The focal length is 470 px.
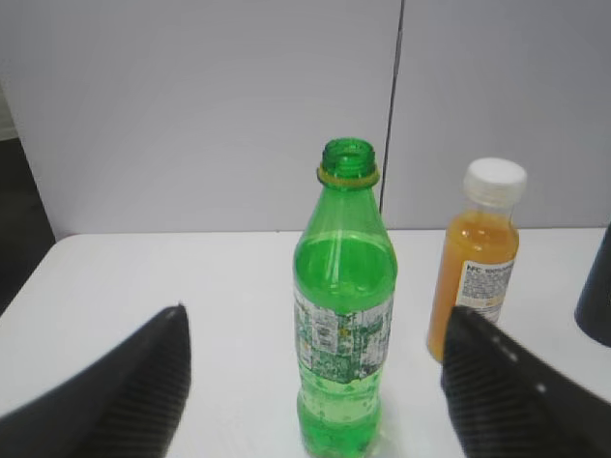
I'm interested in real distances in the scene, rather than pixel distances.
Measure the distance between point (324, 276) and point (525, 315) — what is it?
0.292 meters

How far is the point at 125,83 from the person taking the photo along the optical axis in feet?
1.557

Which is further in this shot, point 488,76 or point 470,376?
point 488,76

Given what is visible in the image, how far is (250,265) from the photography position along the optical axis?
0.532m

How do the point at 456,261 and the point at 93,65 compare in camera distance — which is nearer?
the point at 456,261

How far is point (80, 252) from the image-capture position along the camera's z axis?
0.559 m

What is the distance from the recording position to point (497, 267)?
0.346m

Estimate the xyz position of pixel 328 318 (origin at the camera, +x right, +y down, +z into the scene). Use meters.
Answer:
(0.013, 0.049, 0.265)

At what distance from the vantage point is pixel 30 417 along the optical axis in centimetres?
7.2

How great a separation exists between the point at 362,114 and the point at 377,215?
26.9 cm

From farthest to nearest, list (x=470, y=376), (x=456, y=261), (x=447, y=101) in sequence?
(x=447, y=101) → (x=456, y=261) → (x=470, y=376)

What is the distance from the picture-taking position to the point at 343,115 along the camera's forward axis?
1.630 feet

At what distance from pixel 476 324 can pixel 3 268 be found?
0.671 m

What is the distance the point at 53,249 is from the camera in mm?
565

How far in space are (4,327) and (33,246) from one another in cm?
20.6

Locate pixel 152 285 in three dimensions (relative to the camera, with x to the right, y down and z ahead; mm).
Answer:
(-163, 60, 509)

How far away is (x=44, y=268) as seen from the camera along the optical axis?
537mm

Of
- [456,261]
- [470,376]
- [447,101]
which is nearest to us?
[470,376]

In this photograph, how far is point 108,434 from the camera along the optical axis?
0.078 m

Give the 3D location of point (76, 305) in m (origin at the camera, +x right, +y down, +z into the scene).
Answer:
(-0.230, 0.077, 0.486)

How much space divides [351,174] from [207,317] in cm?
29.0

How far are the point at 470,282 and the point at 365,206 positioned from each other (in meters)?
0.155
